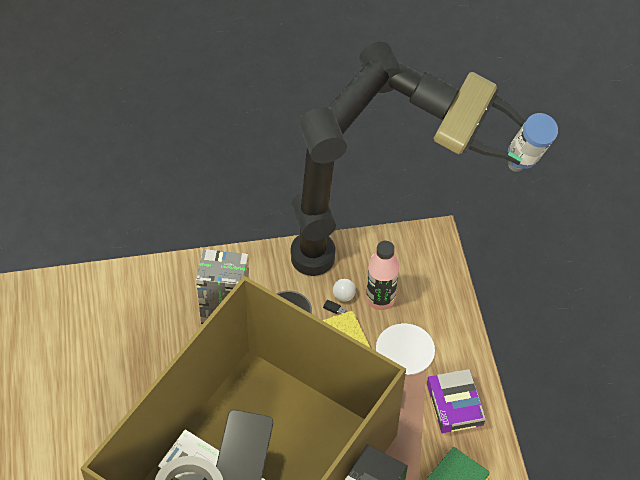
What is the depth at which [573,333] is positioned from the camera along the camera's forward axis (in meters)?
3.164

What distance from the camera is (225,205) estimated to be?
337.7 cm

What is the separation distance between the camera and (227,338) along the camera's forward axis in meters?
2.078

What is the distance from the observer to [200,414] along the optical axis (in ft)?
6.971

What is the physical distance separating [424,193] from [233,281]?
1.442 meters

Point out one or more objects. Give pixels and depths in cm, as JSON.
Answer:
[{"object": "bottle", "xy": [533, 140], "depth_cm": 215.4}, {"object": "coaster", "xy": [407, 347], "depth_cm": 220.5}]

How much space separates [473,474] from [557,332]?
119.3cm

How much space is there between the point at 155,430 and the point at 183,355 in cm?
13.9

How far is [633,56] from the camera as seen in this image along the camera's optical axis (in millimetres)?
3714

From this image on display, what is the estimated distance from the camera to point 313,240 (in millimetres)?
2210

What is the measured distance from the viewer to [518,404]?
9.995ft

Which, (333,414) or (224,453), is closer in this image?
(224,453)

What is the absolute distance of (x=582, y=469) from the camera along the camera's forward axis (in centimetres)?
295.1

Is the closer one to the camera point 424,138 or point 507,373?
point 507,373

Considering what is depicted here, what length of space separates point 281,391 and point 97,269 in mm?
414

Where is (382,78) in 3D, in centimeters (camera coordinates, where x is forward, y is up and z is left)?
(219.3, 27.6, -10.7)

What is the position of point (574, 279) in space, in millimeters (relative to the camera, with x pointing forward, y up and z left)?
(3258, -100, -645)

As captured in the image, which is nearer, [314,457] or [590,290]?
[314,457]
